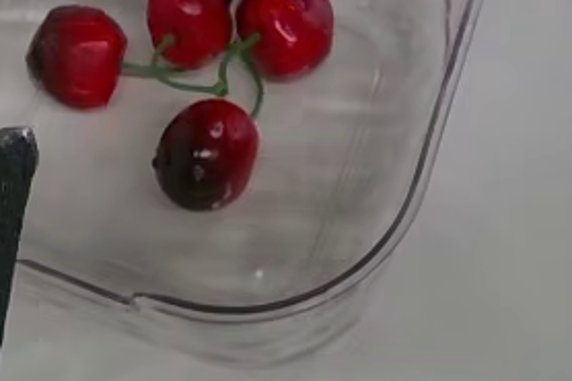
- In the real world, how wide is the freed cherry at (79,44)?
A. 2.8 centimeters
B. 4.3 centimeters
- A. 2.8 centimeters
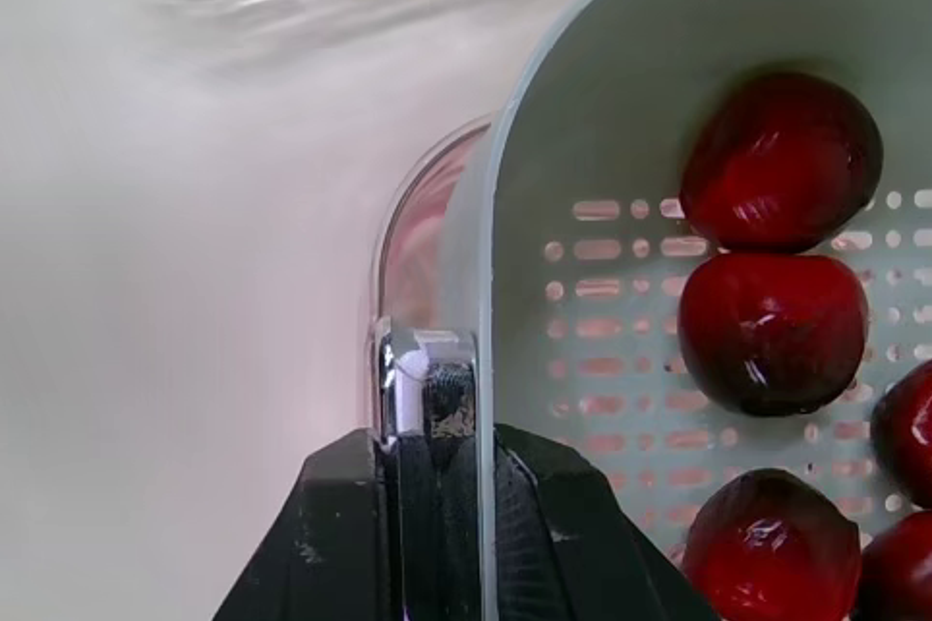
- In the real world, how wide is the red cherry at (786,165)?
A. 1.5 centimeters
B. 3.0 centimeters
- B. 3.0 centimeters
